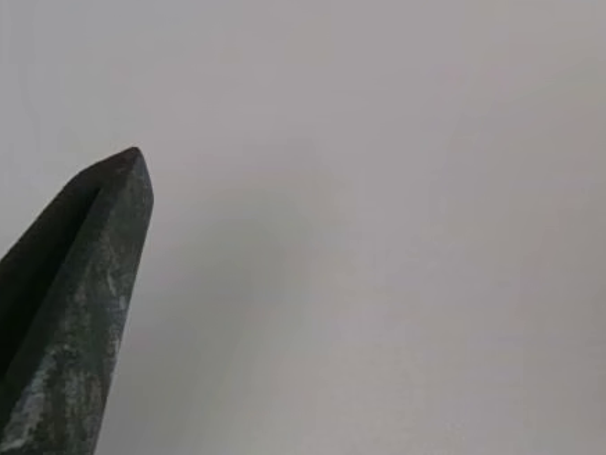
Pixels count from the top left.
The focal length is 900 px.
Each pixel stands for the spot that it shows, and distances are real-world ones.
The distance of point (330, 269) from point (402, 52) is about 7 centimetres.
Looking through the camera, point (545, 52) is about 27 centimetres away.
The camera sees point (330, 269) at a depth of 25 centimetres.
